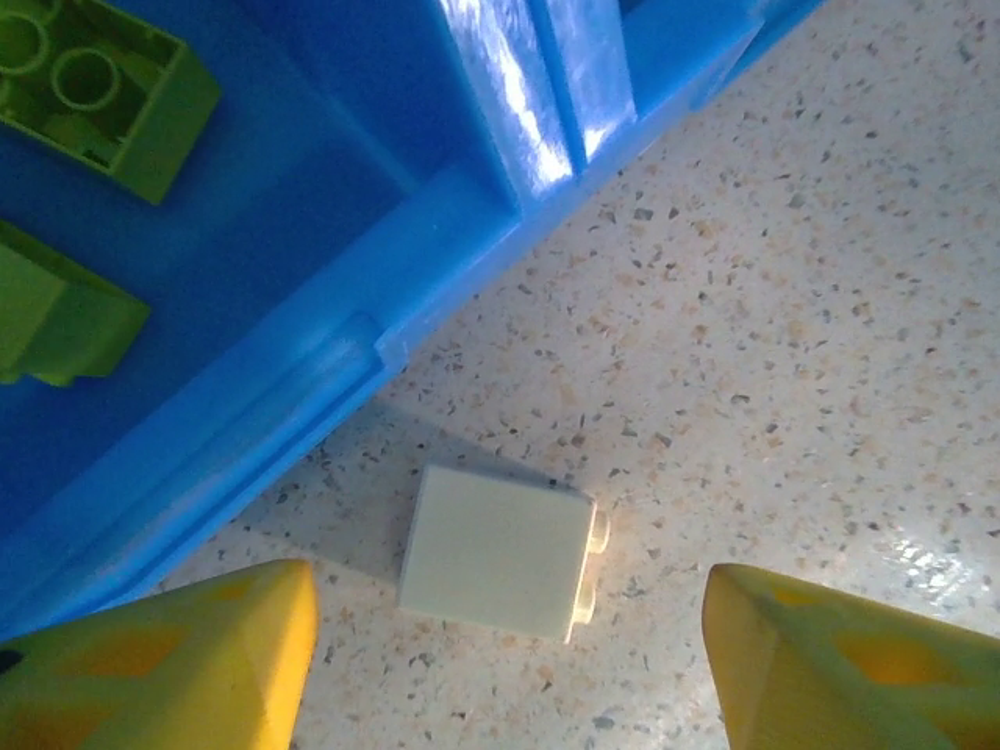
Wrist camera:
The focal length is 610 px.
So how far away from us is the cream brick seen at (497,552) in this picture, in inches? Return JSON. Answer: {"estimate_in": 5.1}
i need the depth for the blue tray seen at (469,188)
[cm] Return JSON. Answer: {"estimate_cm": 9.3}
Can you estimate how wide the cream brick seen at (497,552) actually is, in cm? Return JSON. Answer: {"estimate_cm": 3.8}
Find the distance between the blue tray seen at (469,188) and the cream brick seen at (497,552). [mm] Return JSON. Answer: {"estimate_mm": 76}
